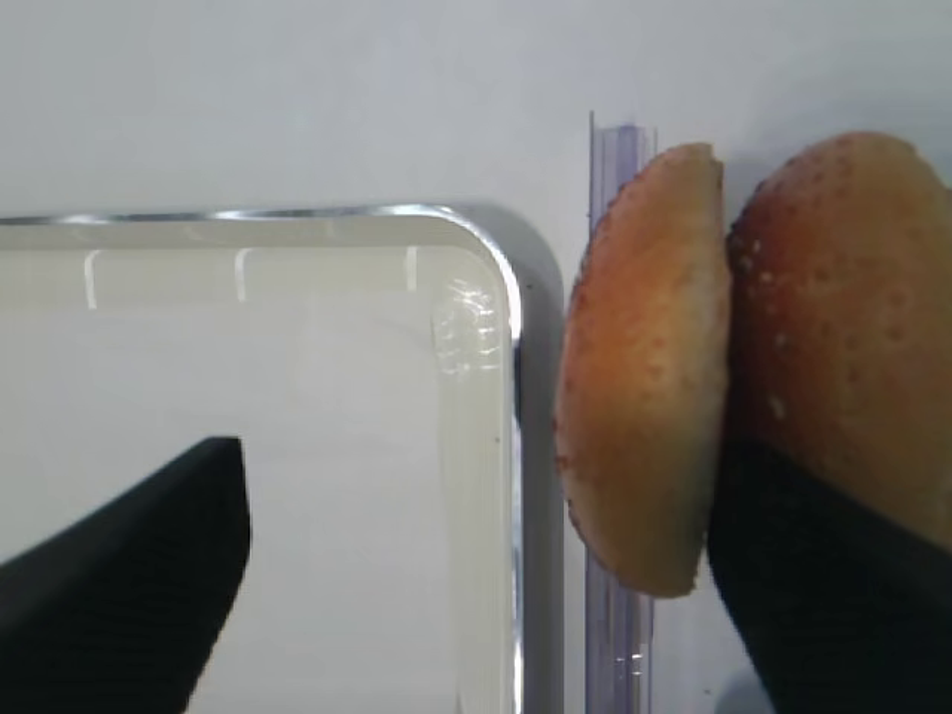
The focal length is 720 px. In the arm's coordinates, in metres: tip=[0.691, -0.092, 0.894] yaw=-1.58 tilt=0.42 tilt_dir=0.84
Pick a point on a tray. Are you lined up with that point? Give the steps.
Tray: pixel (348, 341)
Where the gripper would land: (581, 385)
Error right in the picture: about -0.077 m
Error up in the picture: about 0.010 m
Picture right, in the arm's axes = (cos(yaw), sin(yaw)) = (cos(-1.58), sin(-1.58)) = (-0.009, -1.000)
Picture up, in the arm's axes = (-sin(yaw), cos(yaw)) = (1.000, -0.009)
Move = error right * picture right + error up * picture up = -0.077 * (-0.009, -1.000) + 0.010 * (1.000, -0.009) = (0.011, 0.077) m
Goal = tip + move = (0.691, -0.092) + (0.011, 0.077) = (0.702, -0.015) m
Length of the move = sqrt(0.011^2 + 0.077^2) = 0.078 m
Lined up (within 0.02 m)? 0.078 >= 0.02, so no
